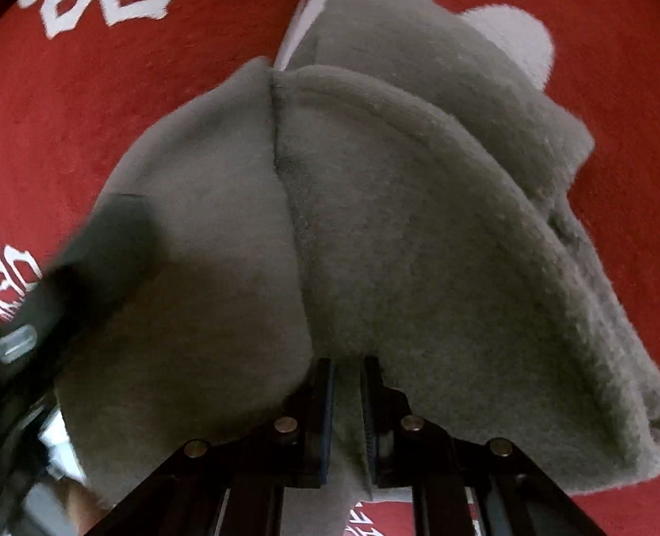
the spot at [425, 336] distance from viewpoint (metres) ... 0.102
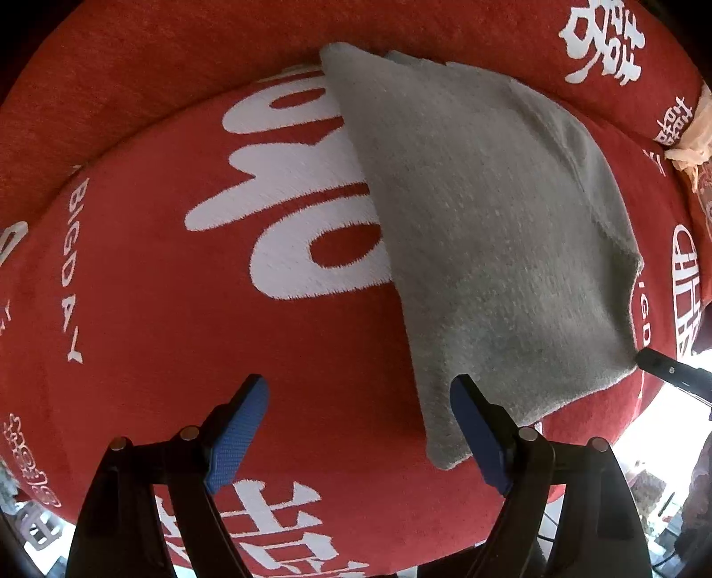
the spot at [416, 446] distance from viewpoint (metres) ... 0.169
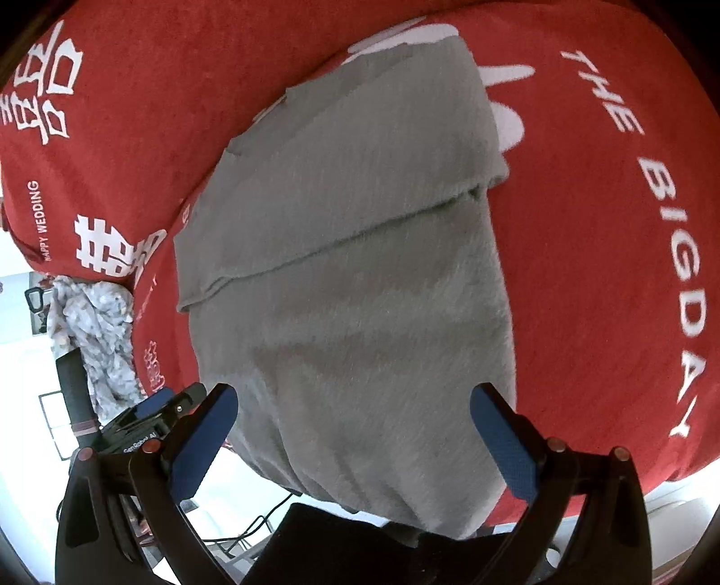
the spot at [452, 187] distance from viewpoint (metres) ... 0.148
